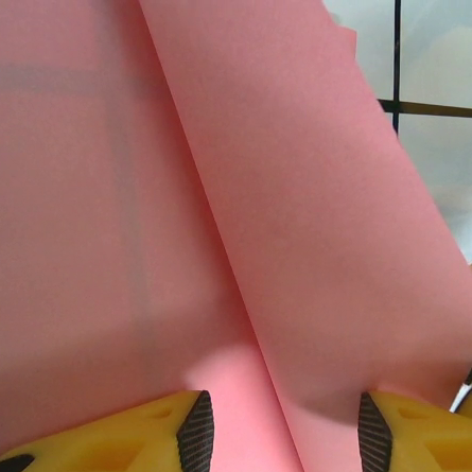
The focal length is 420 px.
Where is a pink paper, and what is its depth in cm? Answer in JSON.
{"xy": [360, 291], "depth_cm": 8.8}
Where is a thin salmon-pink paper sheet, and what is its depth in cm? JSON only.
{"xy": [95, 286], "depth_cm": 7.6}
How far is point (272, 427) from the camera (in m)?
0.118
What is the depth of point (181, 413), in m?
0.078
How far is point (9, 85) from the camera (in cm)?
6.2
